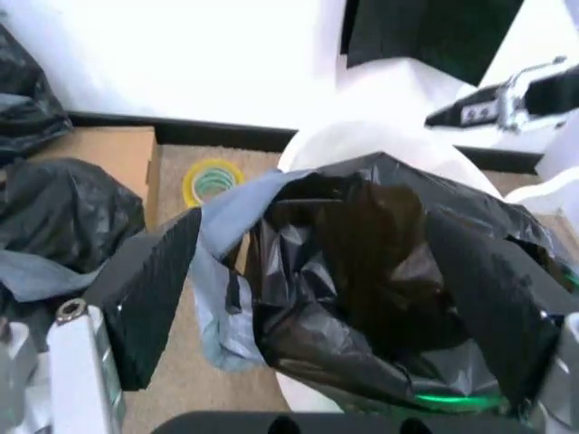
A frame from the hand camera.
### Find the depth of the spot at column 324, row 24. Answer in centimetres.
Somewhere near 55.7 centimetres.

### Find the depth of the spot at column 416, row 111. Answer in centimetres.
Somewhere near 69.0 centimetres.

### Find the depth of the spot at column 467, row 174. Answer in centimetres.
Somewhere near 35.6 centimetres.

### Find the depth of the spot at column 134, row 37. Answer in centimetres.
Somewhere near 53.9 centimetres.

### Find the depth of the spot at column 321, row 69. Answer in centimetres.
Somewhere near 60.9 centimetres.

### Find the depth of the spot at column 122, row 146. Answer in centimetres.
Somewhere near 56.9 centimetres.

